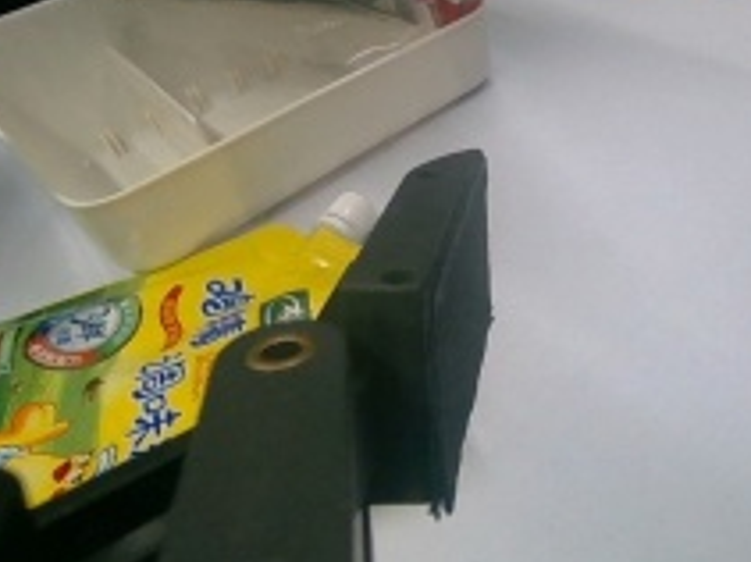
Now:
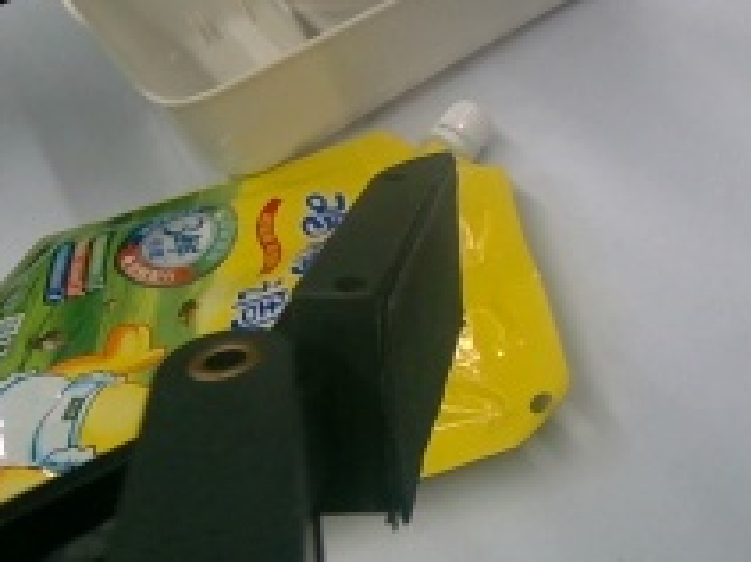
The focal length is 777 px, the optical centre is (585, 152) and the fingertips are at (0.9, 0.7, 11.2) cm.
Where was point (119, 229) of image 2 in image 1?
[27, 324]
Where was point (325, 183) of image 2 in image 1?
[224, 270]
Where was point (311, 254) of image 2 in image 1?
[209, 329]
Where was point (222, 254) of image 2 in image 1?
[126, 337]
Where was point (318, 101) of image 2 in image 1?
[219, 200]
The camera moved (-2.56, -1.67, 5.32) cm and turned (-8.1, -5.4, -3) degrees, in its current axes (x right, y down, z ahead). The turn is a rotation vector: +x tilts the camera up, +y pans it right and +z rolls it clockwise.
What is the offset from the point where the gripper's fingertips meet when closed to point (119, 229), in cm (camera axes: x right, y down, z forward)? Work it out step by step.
Match in image 1: (27, 324)
Lens distortion: small
Corrected for the turn = (27, 324) rotated by (8.1, 5.4, 3) degrees = (135, 180)
Parallax in y = 180 - 229 = -49 px
Pixels from centre = 180 - 152 = 28 px
Depth = (focal length * move down - pixels from centre * move ahead) / parallax = (777 * (-1.67) - 28 * 5.32) / (-49) = (-1297.59 - 148.96) / (-49) = -1446.55 / (-49) = 29.5 cm
Right of the camera ~ -17.8 cm
Down from the camera ~ 3.0 cm
Offset = (right, down, depth) - fingertips = (-17.8, 3.0, 29.5) - (0.9, 0.7, 11.2) = (-18.7, 2.3, 18.3) cm
Would closing now pinch that exact spot? no
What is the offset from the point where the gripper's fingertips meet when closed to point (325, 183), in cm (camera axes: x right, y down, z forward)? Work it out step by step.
Match in image 1: (224, 270)
Lens distortion: small
Corrected for the turn = (224, 270) rotated by (8.1, 5.4, 3) degrees = (310, 141)
Parallax in y = 141 - 183 = -42 px
Pixels from centre = 141 - 152 = -11 px
Depth = (focal length * move down - pixels from centre * move ahead) / parallax = (777 * (-1.67) - (-11) * 5.32) / (-42) = (-1297.59 - (-58.52)) / (-42) = -1239.07 / (-42) = 29.5 cm
Right of the camera = (x - centre x) * depth / focal length = (325 - 585) * 29.5 / 777 = -9.9 cm
Down from the camera = (y - centre y) * depth / focal length = (183 - 152) * 29.5 / 777 = 1.2 cm
Offset = (right, down, depth) - fingertips = (-9.9, 1.2, 29.5) - (0.9, 0.7, 11.2) = (-10.8, 0.5, 18.3) cm
Would closing now pinch that exact spot? no
